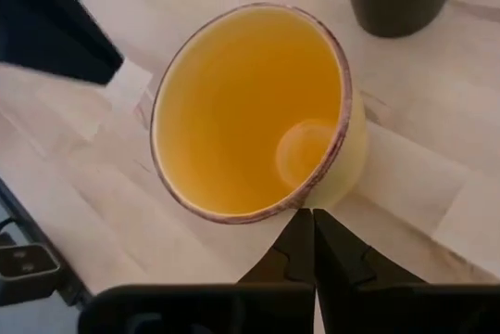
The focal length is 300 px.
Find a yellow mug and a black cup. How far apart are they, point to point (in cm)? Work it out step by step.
Yellow mug: pixel (257, 129), depth ≈ 18.8 cm
Black cup: pixel (389, 18), depth ≈ 18.1 cm
Offset in the image plane ≈ 10.4 cm
Depth offset = 18.8 - 18.1 = 0.7 cm
Distance = √(offset in the image plane² + depth offset²) = √(10.4² + 0.7²) = 10.4 cm
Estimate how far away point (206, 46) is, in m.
0.134
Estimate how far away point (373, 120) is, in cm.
19.6
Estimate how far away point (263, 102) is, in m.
0.173
